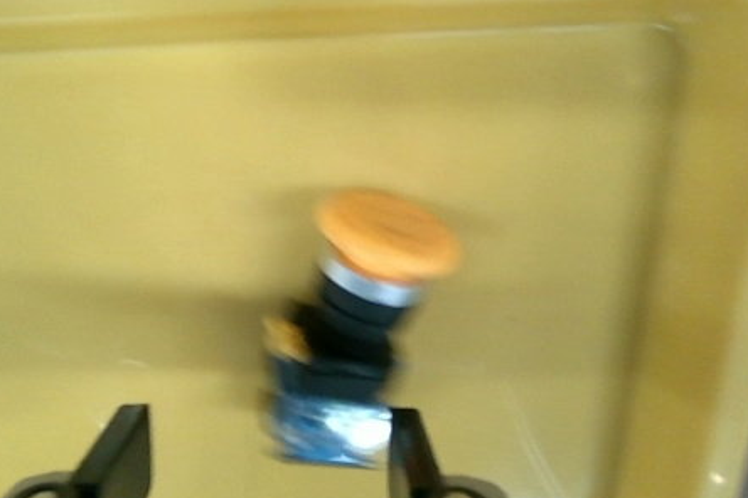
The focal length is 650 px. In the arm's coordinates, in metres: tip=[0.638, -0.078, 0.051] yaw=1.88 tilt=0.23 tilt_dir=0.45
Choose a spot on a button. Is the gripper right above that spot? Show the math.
Button: at (352, 318)
Where the gripper would land: (274, 382)
Offset right in the picture ≈ 0.022 m
Offset up in the picture ≈ 0.020 m
Picture right, in the arm's axes = (cos(yaw), sin(yaw)) = (cos(1.88), sin(1.88)) = (-0.304, 0.953)
Picture up, in the arm's axes = (-sin(yaw), cos(yaw)) = (-0.953, -0.304)
Move = offset right × picture right + offset up × picture up = 0.022 × (-0.304, 0.953) + 0.020 × (-0.953, -0.304) = (-0.026, 0.015) m
Goal = tip + move = (0.638, -0.078) + (-0.026, 0.015) = (0.612, -0.063) m
Length of the move = √((-0.026)² + 0.015²) = 0.030 m
Lined up (within 0.02 m)? 0.030 ≥ 0.02, so no
